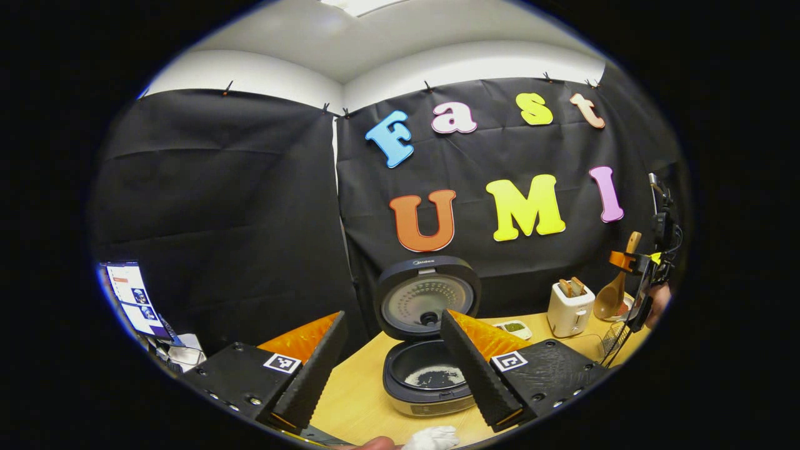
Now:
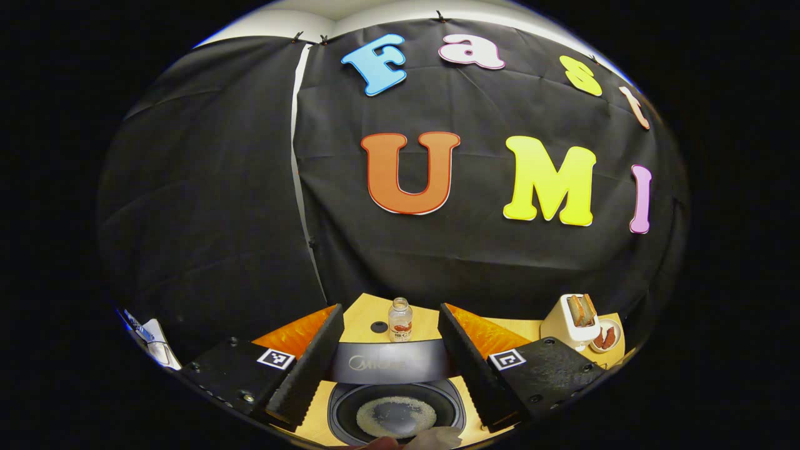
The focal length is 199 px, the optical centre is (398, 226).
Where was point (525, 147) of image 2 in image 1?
[499, 188]
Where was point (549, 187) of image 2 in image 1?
[523, 212]
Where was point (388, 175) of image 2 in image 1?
[411, 226]
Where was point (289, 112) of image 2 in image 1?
[332, 177]
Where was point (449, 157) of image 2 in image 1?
[450, 207]
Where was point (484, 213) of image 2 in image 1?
[481, 241]
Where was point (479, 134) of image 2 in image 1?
[467, 186]
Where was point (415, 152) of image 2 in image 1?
[427, 207]
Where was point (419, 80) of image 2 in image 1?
[422, 152]
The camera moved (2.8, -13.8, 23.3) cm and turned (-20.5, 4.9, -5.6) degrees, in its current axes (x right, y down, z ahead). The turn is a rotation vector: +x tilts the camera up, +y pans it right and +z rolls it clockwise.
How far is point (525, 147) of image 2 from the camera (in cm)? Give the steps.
In image 1: (499, 188)
Lens distortion: too large to triangulate
Depth by eye: about 44.6 cm
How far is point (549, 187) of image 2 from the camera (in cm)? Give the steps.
In image 1: (523, 212)
Lens distortion: too large to triangulate
Depth by eye: about 44.8 cm
